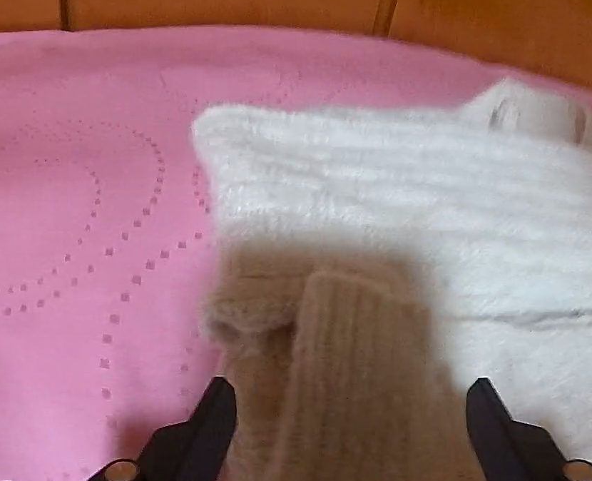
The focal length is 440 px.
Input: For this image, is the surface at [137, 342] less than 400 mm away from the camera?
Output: yep
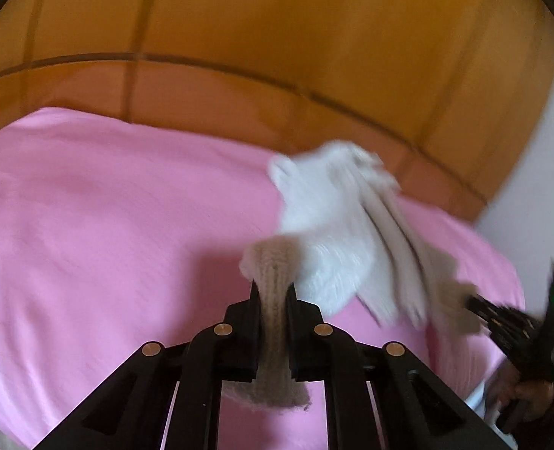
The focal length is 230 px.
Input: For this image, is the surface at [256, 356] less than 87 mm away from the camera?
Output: yep
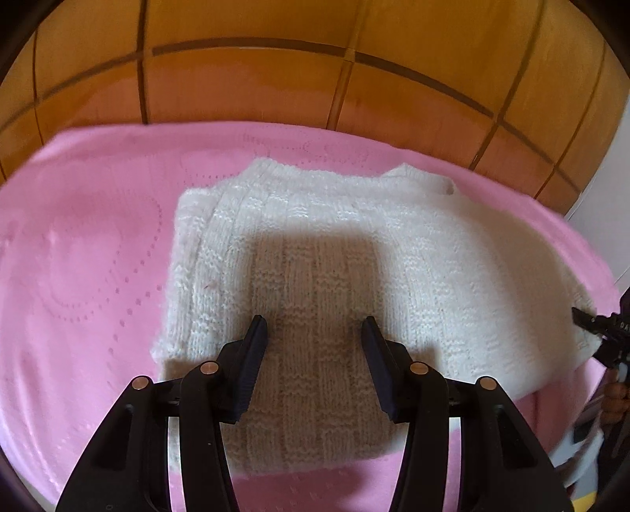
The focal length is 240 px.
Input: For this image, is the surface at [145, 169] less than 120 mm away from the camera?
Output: nope
